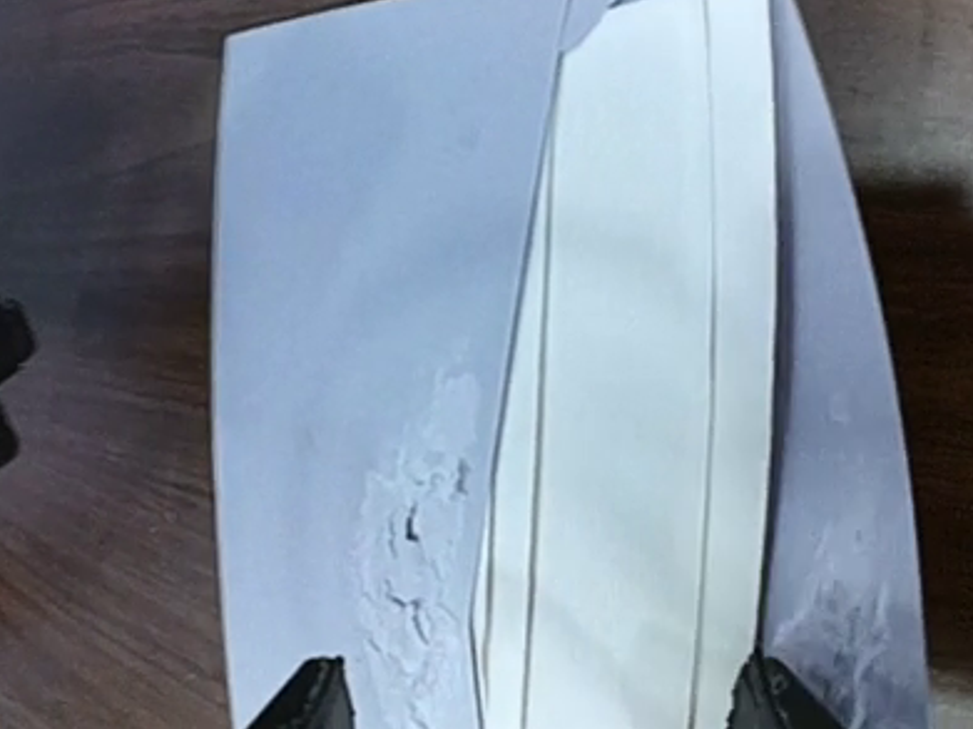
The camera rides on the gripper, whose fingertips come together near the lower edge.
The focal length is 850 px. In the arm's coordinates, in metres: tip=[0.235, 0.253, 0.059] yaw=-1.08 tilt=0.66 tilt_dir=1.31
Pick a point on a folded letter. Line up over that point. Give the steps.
Folded letter: pixel (628, 411)
Where the gripper would land: (657, 604)
Error right in the picture: about -0.006 m
Error up in the picture: about 0.031 m
Picture right, in the arm's axes = (cos(yaw), sin(yaw)) = (cos(-1.08), sin(-1.08)) = (0.471, -0.882)
Picture up, in the arm's axes = (-sin(yaw), cos(yaw)) = (0.882, 0.471)
Move = error right * picture right + error up * picture up = -0.006 * (0.471, -0.882) + 0.031 * (0.882, 0.471) = (0.025, 0.020) m
Target = tip + move = (0.235, 0.253) + (0.025, 0.020) = (0.260, 0.273) m
Length of the move = sqrt(0.025^2 + 0.020^2) = 0.032 m
Already lined up (within 0.02 m)? 0.032 >= 0.02, so no
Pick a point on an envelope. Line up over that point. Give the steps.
Envelope: pixel (342, 287)
Where the gripper would land: (657, 604)
Error right in the picture: about -0.068 m
Error up in the picture: about 0.051 m
Picture right, in the arm's axes = (cos(yaw), sin(yaw)) = (cos(-1.08), sin(-1.08)) = (0.471, -0.882)
Picture up, in the arm's axes = (-sin(yaw), cos(yaw)) = (0.882, 0.471)
Move = error right * picture right + error up * picture up = -0.068 * (0.471, -0.882) + 0.051 * (0.882, 0.471) = (0.013, 0.084) m
Target = tip + move = (0.235, 0.253) + (0.013, 0.084) = (0.248, 0.337) m
Length of the move = sqrt(0.013^2 + 0.084^2) = 0.085 m
Already lined up (within 0.02 m)? 0.085 >= 0.02, so no
